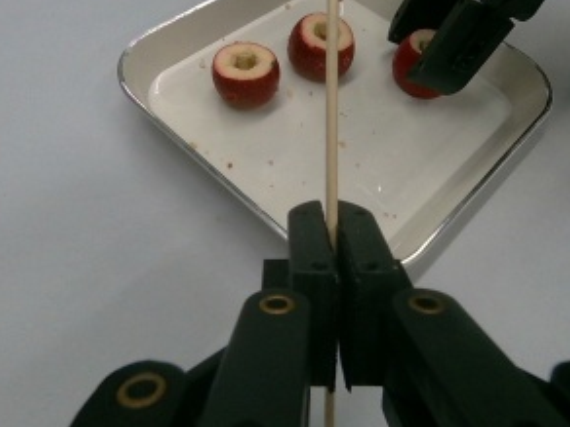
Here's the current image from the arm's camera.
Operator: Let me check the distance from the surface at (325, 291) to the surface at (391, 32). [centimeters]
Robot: approx. 17.2cm
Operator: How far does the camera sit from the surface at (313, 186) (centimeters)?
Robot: approx. 17.0cm
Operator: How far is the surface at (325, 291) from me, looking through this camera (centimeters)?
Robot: approx. 7.8cm
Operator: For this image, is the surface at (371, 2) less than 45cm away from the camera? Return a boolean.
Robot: true
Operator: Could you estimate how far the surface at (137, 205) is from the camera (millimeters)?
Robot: approx. 164mm
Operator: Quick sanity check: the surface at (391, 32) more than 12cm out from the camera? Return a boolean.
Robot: true
